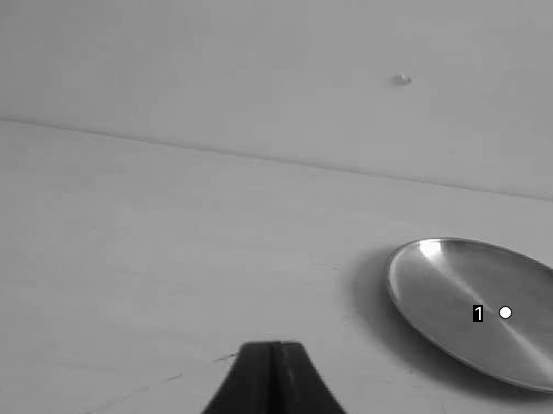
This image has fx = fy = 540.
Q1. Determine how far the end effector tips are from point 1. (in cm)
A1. I estimate 42.2 cm.

